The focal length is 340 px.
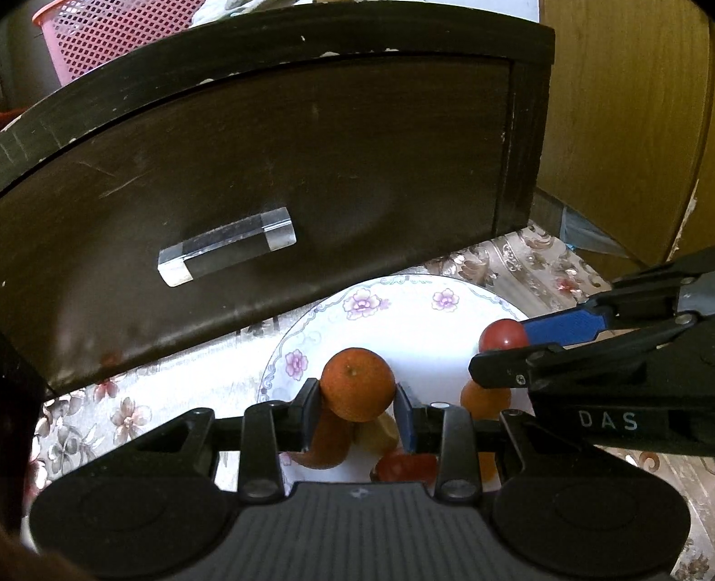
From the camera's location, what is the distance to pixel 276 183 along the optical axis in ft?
0.647

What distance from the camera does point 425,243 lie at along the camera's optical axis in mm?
274

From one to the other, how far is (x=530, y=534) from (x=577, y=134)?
32.32 inches

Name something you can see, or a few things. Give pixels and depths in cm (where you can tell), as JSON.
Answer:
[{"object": "white flowered plate", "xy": [401, 307], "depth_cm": 23.9}, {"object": "pink basket", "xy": [107, 35]}, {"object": "tomato", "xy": [501, 333], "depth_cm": 15.8}, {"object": "yellowish fruit", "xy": [379, 433], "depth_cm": 17.1}]

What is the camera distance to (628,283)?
12.9 cm

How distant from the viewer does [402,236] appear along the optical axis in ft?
0.854

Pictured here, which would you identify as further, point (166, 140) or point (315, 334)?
point (315, 334)

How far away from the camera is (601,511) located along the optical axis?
0.039m

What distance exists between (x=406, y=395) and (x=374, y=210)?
0.145 metres

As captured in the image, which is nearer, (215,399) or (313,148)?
(313,148)

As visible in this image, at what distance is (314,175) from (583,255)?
2.497 feet

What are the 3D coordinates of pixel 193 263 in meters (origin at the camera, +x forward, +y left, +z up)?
(0.189, 0.100, 0.018)

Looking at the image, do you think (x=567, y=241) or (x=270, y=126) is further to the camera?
(x=567, y=241)

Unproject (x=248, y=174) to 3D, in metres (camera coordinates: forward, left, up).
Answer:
(0.187, 0.065, 0.069)

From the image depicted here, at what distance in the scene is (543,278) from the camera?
0.877ft

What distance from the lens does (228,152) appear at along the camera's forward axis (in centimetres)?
17.3

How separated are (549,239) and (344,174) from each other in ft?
0.724

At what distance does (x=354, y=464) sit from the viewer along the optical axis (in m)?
0.173
